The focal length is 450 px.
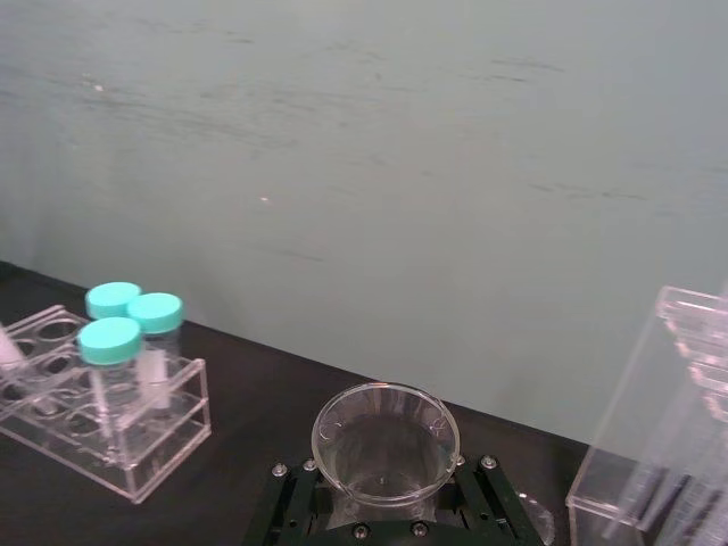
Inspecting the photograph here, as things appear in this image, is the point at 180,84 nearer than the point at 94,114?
Yes

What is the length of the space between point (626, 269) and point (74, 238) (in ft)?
3.335

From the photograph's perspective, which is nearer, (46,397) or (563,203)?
(46,397)

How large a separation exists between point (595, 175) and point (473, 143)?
0.155 metres

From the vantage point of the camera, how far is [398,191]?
0.653m

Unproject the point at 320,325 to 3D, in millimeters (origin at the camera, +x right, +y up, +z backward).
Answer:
(-75, -94, -812)

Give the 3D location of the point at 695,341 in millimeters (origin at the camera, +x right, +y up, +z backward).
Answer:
(171, -35, -227)

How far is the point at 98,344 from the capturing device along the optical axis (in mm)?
263

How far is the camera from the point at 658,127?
51.2 centimetres

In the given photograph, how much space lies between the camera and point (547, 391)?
0.713 metres

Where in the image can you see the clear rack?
[660, 422]

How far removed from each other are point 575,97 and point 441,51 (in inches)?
6.67

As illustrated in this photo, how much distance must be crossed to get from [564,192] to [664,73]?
162 mm

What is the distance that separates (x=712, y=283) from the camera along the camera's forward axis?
0.560 m

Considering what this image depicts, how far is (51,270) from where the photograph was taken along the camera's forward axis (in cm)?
100.8

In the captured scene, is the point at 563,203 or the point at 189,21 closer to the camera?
the point at 563,203

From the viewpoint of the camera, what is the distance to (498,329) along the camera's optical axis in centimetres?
69.4

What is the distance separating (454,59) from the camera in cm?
55.4
